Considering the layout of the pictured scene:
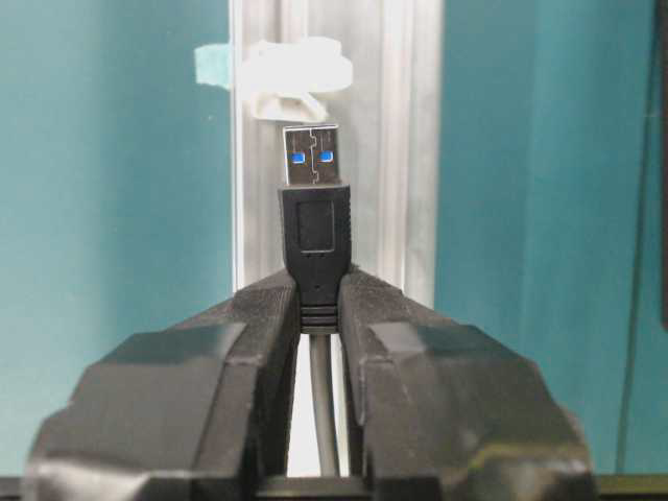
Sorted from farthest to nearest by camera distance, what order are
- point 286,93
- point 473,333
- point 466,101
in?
1. point 466,101
2. point 286,93
3. point 473,333

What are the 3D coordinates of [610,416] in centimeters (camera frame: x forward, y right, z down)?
(25.6, 10.6, 5.8)

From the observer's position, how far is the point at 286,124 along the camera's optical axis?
186 millimetres

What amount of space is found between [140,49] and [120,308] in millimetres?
79

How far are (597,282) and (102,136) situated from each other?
17.6 cm

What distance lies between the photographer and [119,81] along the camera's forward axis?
0.662 feet

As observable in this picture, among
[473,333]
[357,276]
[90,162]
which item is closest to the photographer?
[473,333]

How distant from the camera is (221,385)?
87 mm

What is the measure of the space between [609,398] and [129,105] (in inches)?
7.81

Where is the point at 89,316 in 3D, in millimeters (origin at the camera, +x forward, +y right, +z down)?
(211, -75, 17)

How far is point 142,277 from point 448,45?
0.402 feet

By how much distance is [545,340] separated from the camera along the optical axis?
0.805 feet

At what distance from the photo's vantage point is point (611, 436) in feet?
0.85

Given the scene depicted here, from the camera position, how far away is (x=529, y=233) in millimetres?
237

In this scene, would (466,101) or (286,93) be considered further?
(466,101)

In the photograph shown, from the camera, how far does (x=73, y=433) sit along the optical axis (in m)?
0.08

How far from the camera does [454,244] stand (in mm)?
232

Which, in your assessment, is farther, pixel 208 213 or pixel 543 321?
pixel 543 321

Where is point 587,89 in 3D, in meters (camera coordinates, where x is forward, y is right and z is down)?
(0.233, 0.088, -0.059)

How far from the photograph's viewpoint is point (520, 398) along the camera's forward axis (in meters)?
0.08

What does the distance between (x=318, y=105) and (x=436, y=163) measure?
0.130ft

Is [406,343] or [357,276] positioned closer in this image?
[406,343]

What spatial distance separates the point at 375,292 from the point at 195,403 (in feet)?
0.18
